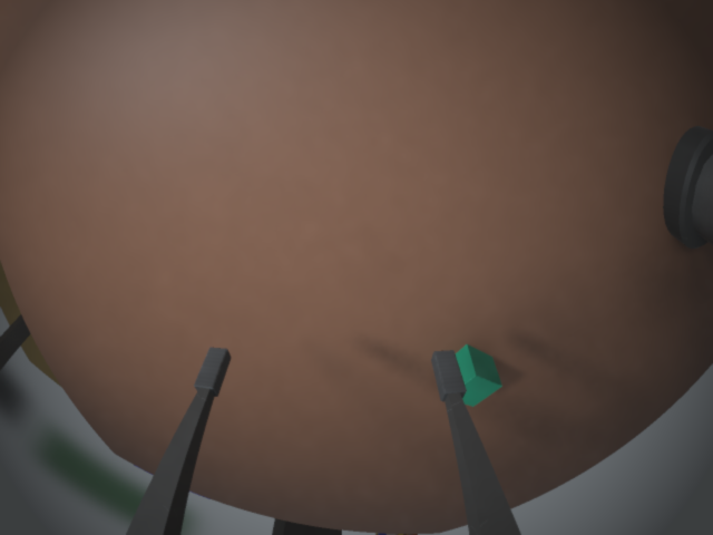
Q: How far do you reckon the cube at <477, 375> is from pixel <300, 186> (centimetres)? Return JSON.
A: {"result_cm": 15.1}
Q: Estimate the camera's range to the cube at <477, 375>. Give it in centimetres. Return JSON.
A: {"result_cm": 16.7}
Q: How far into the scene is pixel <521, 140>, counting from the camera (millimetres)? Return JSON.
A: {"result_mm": 119}
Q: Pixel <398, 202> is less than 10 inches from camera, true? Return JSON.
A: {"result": true}
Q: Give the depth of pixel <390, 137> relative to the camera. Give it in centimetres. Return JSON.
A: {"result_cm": 12.5}
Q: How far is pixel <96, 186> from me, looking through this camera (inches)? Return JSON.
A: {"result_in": 5.5}
